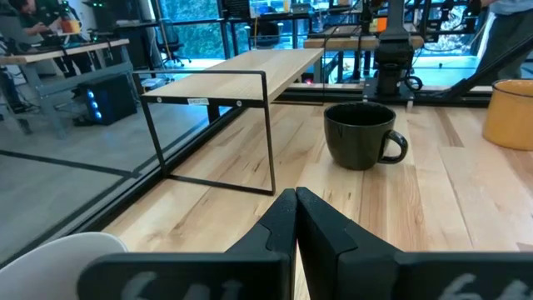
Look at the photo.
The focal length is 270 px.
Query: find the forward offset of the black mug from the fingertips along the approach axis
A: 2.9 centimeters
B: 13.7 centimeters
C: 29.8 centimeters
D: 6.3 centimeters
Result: C
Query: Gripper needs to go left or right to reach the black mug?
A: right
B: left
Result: A
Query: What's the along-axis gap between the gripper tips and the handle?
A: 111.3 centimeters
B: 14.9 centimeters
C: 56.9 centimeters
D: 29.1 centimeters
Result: D
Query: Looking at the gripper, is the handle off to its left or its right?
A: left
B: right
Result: B
